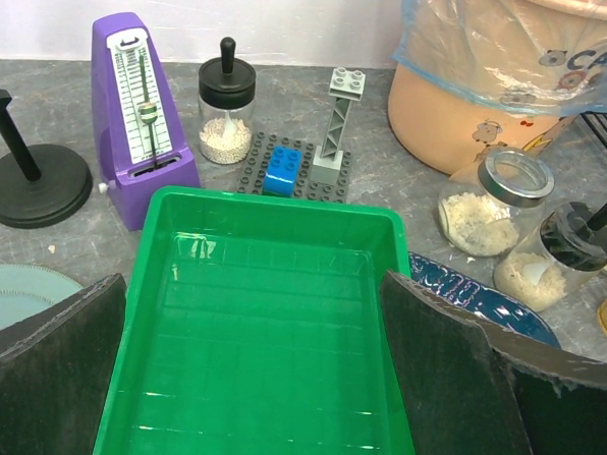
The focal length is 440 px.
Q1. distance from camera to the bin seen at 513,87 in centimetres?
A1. 44.7 centimeters

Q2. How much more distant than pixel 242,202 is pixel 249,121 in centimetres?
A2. 7.6 centimeters

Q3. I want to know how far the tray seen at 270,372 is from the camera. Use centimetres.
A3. 39.3 centimeters

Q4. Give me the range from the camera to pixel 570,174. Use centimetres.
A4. 62.1 centimeters

